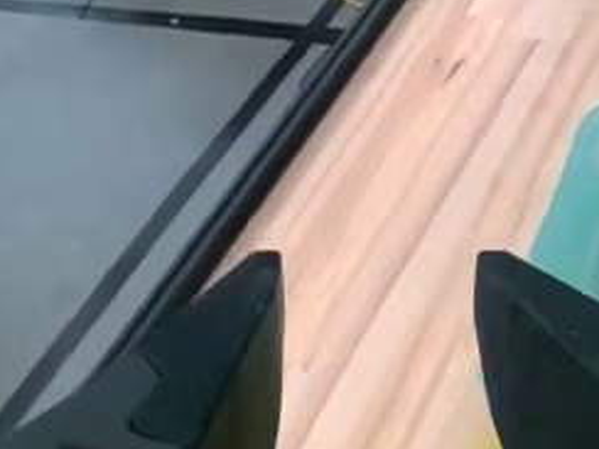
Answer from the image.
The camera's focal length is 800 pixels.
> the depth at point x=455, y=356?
44.7 centimeters
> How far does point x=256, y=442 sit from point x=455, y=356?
37.7 centimeters
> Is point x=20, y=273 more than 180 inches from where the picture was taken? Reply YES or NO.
NO
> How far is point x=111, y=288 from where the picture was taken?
188.6 centimeters
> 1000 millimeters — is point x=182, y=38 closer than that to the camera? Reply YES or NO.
NO
